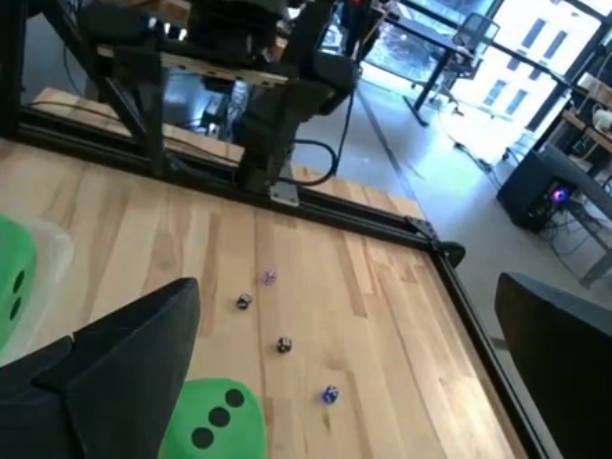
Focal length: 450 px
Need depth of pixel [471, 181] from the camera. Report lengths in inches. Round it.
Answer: 160 in
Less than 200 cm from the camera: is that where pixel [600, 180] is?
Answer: no
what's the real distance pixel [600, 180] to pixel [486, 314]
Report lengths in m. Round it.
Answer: 1.88 m
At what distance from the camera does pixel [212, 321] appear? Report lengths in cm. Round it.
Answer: 53 cm
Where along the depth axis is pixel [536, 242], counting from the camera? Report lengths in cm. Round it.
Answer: 357 cm
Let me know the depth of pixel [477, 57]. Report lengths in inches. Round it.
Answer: 189 in
